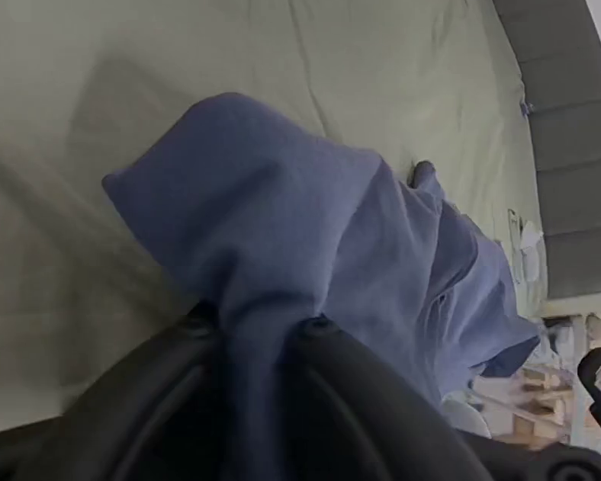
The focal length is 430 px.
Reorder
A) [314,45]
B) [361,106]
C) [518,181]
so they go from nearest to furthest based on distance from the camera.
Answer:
[314,45]
[361,106]
[518,181]

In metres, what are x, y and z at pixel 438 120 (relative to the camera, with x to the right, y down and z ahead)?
(0.136, -0.110, 0.394)

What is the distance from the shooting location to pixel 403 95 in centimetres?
31.7

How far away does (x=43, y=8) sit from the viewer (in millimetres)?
89

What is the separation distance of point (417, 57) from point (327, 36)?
0.586 ft

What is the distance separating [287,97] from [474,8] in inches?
31.01

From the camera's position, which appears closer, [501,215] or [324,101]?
[324,101]

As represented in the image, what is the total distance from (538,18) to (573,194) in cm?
51.1

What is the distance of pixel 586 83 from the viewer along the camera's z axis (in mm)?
952

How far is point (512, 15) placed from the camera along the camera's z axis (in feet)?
3.439

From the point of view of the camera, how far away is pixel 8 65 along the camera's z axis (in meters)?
0.083

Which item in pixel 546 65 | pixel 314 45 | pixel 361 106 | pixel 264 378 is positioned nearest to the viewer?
pixel 264 378

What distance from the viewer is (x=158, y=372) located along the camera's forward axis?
0.082m

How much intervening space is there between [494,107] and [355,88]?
1.967 feet

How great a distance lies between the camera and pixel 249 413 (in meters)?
0.097

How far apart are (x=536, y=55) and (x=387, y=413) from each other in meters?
1.253

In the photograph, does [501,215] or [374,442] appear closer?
[374,442]

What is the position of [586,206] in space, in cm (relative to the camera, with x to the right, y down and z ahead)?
(72.7, -4.2, 96.4)

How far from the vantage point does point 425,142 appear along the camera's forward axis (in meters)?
0.352

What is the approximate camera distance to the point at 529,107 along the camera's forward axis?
1024mm

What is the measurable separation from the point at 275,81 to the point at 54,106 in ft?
0.344

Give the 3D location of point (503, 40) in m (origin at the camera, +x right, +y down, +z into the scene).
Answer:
(0.566, -0.505, 1.004)

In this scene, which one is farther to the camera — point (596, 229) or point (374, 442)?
point (596, 229)
